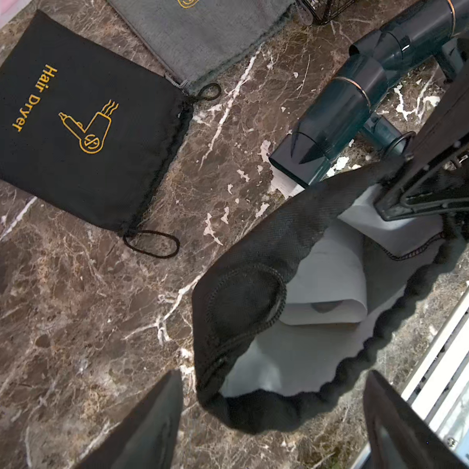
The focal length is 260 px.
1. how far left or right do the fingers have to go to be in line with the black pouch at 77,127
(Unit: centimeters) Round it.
Left by 25 centimeters.
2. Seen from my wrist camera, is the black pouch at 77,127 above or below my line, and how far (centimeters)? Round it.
Up by 5 centimeters.
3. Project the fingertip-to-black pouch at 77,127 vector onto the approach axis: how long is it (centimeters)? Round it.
30 centimeters.
